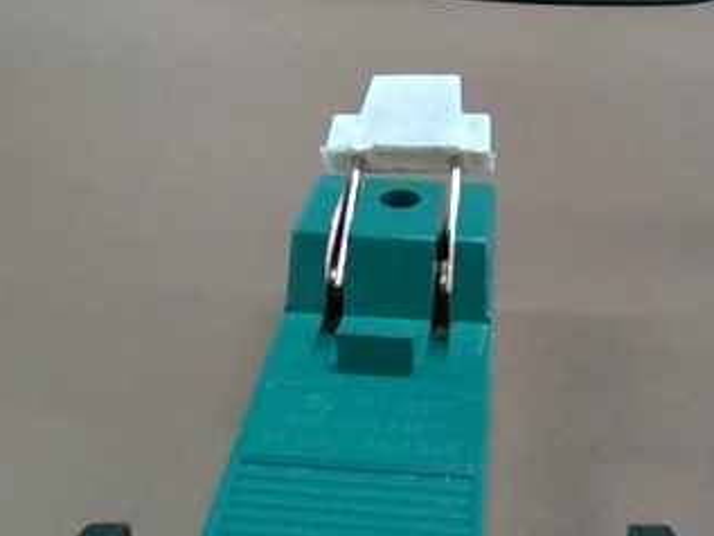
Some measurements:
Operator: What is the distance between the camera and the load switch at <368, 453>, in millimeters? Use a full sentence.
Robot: The camera sees the load switch at <368, 453> at a depth of 148 mm.
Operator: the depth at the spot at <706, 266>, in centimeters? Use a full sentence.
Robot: The camera sees the spot at <706, 266> at a depth of 25.2 cm.
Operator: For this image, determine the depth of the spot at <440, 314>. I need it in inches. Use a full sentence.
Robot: Seen from the camera, the spot at <440, 314> lies at a depth of 7.0 in.
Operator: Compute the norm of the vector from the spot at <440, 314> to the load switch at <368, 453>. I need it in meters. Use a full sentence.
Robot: A string stretched from the spot at <440, 314> to the load switch at <368, 453> would measure 0.040 m.
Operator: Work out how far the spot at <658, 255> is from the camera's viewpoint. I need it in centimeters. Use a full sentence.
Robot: Measured from the camera, the spot at <658, 255> is 25.8 cm away.
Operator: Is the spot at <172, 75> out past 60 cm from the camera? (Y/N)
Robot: N
